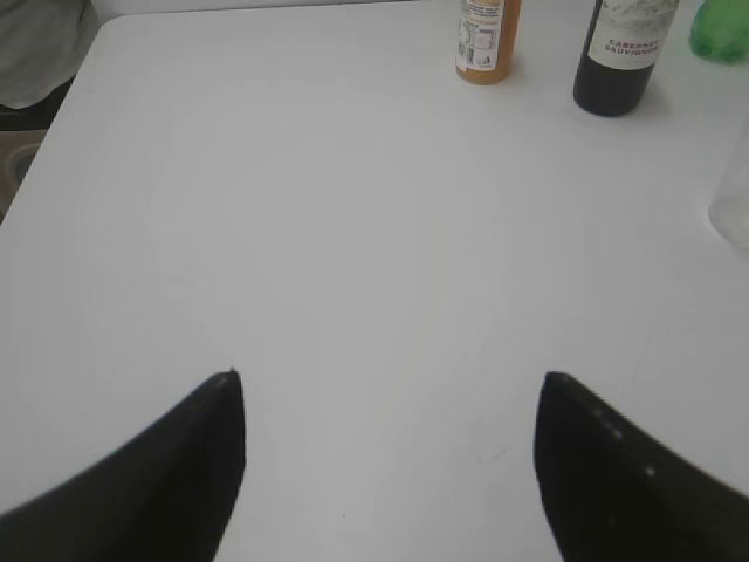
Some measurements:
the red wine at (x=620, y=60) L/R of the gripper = right
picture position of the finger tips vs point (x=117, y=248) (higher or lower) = lower
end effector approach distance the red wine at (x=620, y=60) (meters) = 0.357
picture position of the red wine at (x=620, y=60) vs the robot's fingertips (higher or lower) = higher
